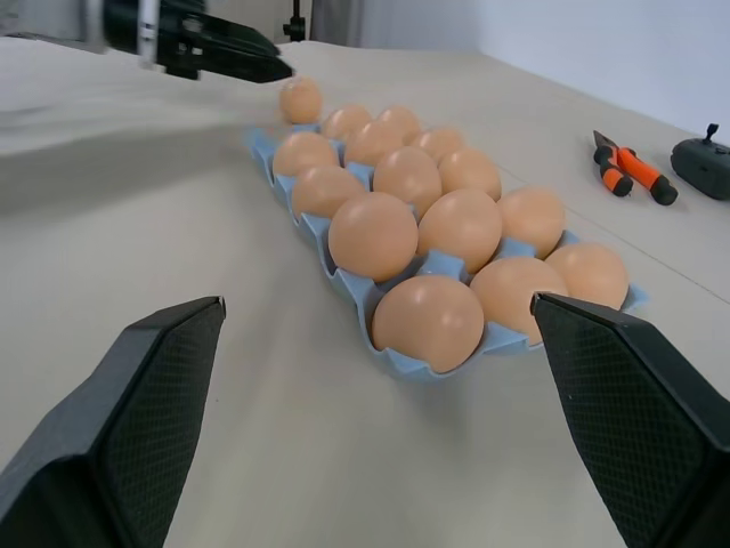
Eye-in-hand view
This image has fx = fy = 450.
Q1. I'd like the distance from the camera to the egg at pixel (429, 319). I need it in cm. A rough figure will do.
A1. 18 cm

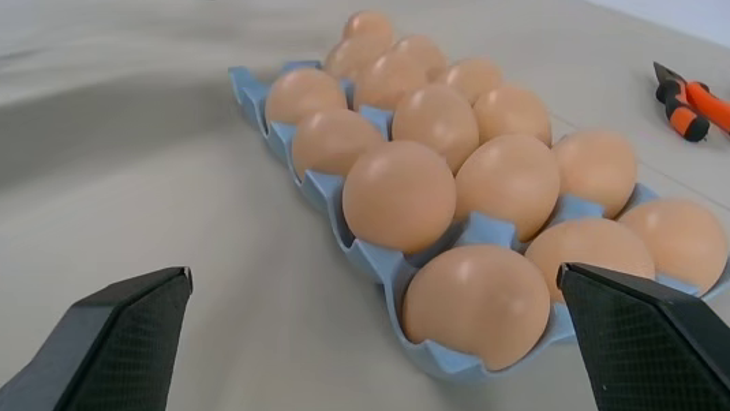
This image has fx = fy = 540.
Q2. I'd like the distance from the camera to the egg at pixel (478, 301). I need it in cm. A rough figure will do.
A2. 16 cm

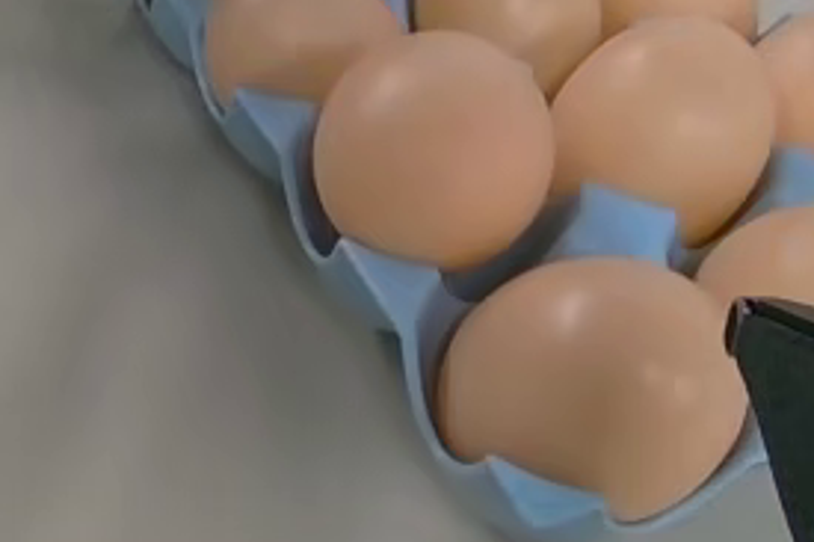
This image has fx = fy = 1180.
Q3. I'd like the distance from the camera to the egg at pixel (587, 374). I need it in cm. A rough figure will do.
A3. 17 cm

